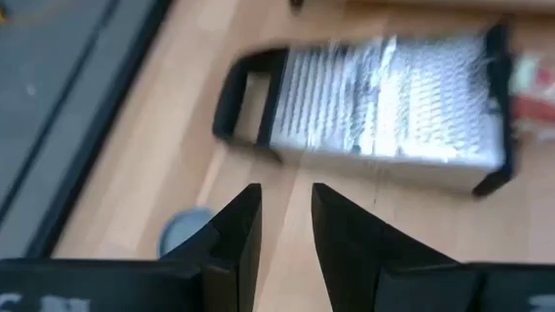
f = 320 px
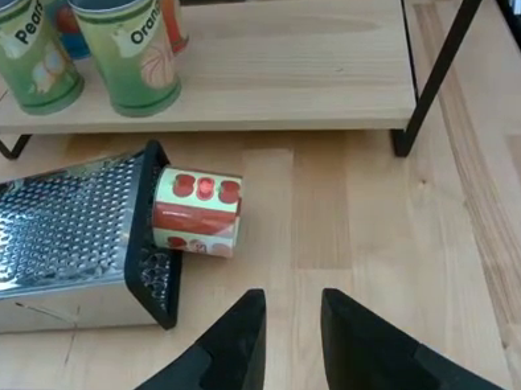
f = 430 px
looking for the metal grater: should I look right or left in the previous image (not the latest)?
right

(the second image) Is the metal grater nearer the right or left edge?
left

